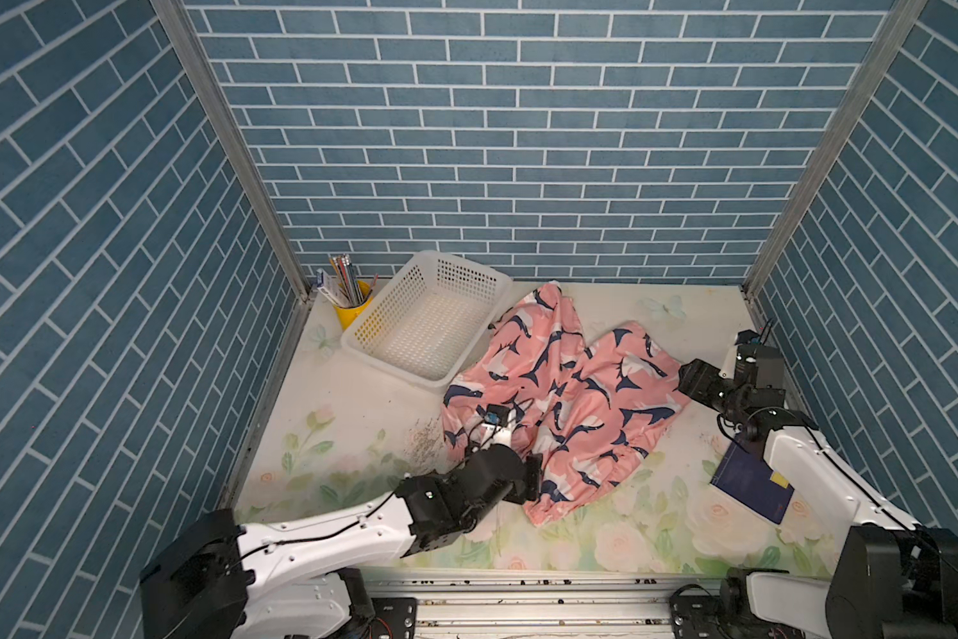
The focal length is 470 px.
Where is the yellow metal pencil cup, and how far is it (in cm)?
(345, 315), 105.4 cm
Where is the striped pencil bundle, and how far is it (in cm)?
(353, 292), 106.9 cm
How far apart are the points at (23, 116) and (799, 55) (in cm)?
114.2
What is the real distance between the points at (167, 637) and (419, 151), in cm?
85.3
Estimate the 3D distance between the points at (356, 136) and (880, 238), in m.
1.003
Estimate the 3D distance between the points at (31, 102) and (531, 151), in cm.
74.0
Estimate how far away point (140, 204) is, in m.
0.718
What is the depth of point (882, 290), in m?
0.838
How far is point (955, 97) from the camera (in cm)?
70.4
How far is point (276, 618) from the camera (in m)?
0.521
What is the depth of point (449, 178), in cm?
102.4
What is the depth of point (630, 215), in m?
1.100
